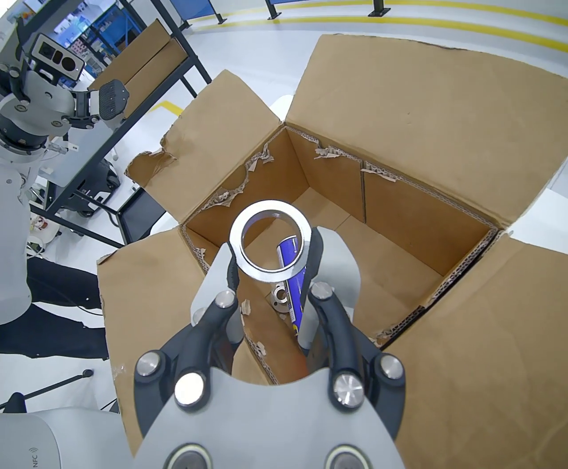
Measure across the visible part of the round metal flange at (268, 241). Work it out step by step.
Real span ≈ 5.0 cm
Endpoints: (262, 281), (276, 200)
Span in pixels = √((276 − 262)² + (281 − 200)²) = 82 px
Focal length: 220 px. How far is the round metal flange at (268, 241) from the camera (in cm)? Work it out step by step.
Distance = focal length × real span / span in pixels = 220 × 5.0 / 82 = 13.4 cm
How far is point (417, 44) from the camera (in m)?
0.208
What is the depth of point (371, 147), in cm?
24.5
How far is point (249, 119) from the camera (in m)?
0.341
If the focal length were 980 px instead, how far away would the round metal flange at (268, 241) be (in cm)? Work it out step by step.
Distance = focal length × real span / span in pixels = 980 × 5.0 / 82 = 59.8 cm
